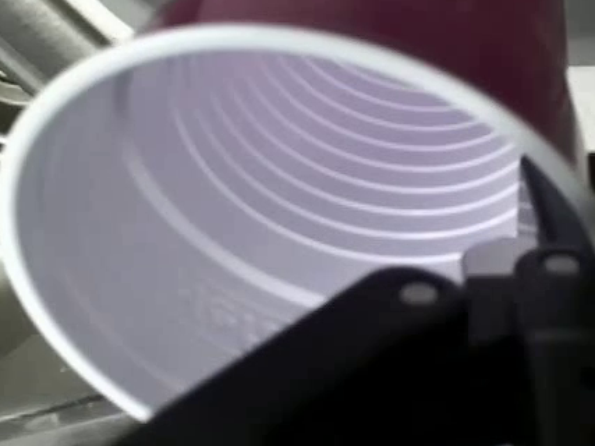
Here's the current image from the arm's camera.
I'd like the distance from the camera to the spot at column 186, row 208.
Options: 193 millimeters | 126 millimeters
193 millimeters
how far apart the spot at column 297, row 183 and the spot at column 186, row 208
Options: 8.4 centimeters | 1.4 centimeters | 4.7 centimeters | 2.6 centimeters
2.6 centimeters
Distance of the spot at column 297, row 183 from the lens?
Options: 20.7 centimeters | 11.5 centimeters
20.7 centimeters
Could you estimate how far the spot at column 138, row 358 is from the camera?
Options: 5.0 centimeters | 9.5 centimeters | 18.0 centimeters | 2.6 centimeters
18.0 centimeters
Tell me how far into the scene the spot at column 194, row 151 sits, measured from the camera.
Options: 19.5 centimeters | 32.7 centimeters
19.5 centimeters
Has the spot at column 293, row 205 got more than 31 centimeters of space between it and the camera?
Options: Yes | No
No
